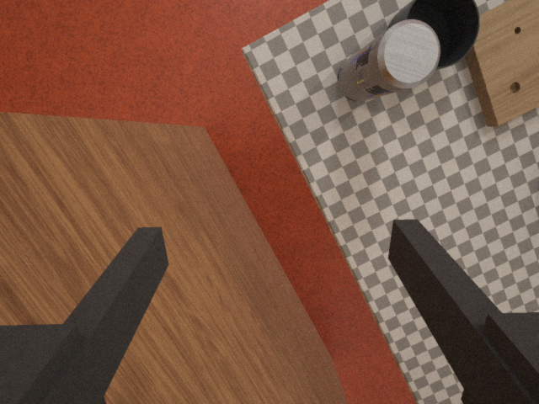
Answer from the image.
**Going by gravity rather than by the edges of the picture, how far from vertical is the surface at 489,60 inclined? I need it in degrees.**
90

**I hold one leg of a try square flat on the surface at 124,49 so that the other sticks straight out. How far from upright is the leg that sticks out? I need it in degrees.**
0

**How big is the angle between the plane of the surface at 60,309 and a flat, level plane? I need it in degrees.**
90

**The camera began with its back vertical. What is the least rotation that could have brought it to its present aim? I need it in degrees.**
77

